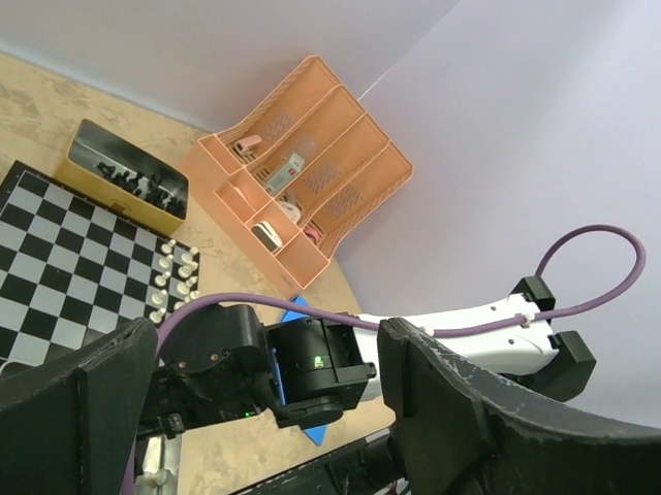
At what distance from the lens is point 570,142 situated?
867 millimetres

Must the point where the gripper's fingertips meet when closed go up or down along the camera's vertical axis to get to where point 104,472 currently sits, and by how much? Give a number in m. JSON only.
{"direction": "down", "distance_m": 0.028}

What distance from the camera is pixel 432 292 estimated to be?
0.999 metres

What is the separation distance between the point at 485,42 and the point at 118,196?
2.707 ft

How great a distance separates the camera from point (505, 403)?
8.0 cm

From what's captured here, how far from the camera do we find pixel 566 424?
65 millimetres

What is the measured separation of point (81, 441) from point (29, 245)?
1.619 ft

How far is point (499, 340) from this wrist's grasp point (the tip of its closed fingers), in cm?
29.4

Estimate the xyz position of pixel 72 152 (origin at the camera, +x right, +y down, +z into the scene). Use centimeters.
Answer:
(-37.2, -13.8, 61.0)

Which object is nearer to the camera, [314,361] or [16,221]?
[314,361]

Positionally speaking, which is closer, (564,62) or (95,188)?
(95,188)

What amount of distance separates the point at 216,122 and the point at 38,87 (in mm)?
398

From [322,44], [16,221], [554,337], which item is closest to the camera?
[554,337]

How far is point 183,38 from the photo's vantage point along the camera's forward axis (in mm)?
799

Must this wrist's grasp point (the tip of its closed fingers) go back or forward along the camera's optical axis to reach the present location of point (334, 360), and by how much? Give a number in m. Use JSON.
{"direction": "forward", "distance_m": 0.207}

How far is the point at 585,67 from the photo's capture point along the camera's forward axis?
86.5 cm

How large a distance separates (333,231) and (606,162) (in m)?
0.544

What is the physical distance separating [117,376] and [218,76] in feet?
2.960

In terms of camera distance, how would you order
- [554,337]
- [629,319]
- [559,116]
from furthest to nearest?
[559,116] → [629,319] → [554,337]

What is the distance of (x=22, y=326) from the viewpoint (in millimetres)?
427

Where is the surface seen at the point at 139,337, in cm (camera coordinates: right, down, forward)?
(-5.5, 2.6, 12.4)

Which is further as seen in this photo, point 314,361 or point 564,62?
point 564,62

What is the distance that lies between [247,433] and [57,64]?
683 mm

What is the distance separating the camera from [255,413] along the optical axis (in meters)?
0.354

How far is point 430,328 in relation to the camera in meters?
0.387

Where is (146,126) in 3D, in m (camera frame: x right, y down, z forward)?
(-0.352, -0.231, 0.819)

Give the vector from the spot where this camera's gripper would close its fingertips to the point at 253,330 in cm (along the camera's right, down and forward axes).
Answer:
(-3.5, 3.2, 16.3)
